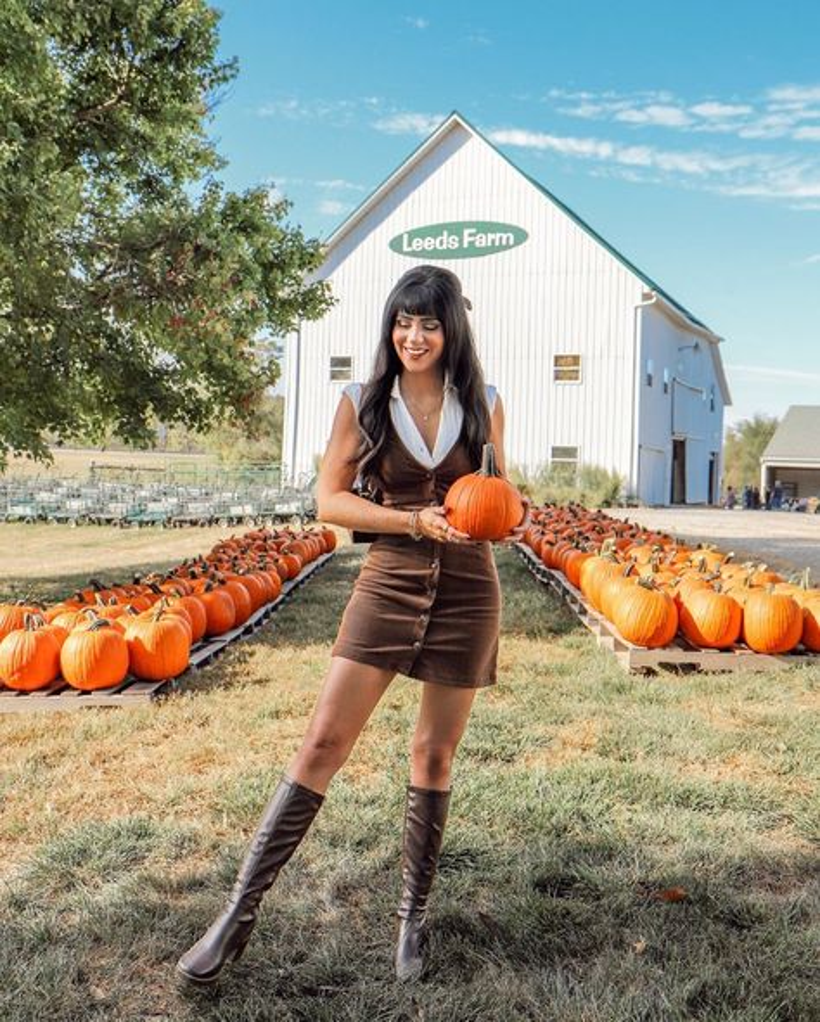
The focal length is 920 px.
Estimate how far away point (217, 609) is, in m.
6.918
